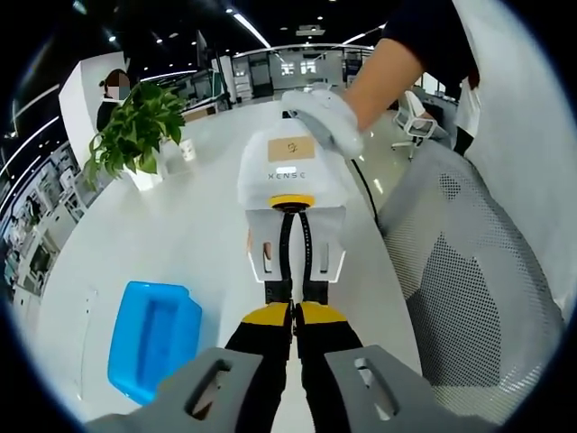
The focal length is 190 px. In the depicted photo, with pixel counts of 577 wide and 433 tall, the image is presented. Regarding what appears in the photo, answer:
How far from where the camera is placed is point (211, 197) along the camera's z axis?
40.8 centimetres

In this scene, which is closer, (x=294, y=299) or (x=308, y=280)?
(x=308, y=280)

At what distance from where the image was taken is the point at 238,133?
76.9cm

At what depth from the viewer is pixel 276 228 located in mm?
160

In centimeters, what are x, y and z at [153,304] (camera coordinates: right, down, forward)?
(-21.6, 13.5, 21.6)

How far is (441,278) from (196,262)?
1.165 ft

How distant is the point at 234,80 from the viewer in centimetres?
449.4

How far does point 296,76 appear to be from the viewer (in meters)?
4.498

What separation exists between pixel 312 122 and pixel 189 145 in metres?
0.650

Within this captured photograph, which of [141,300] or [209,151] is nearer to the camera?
[141,300]

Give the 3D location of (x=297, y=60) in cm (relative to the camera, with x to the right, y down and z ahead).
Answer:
(14.8, -456.9, 416.2)

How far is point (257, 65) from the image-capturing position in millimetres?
4234

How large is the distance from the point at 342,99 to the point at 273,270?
0.451 ft

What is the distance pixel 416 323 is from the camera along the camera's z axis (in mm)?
185

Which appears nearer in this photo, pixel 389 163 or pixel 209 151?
pixel 209 151

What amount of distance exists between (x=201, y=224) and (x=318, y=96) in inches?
12.84

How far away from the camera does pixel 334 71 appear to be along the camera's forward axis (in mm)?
4347

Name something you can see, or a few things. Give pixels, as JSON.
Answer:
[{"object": "grey mesh chair", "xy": [469, 289]}, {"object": "potted plant", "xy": [135, 126]}]
